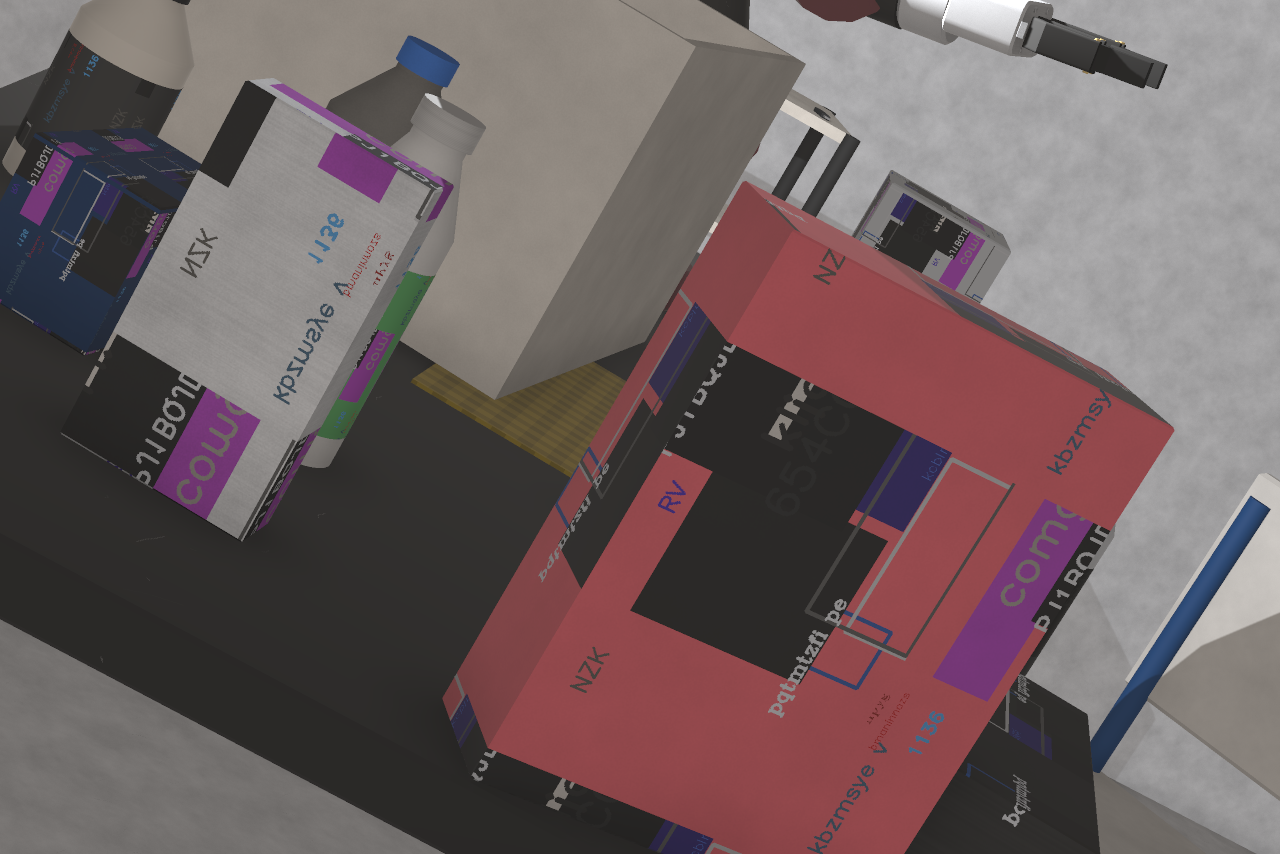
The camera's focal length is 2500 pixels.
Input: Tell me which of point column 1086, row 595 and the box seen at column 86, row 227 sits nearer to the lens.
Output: the box seen at column 86, row 227
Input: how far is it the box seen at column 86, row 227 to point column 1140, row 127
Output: 3.60 meters
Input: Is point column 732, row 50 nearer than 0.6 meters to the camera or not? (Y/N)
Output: N
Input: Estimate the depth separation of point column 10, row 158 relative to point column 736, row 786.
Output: 0.37 meters
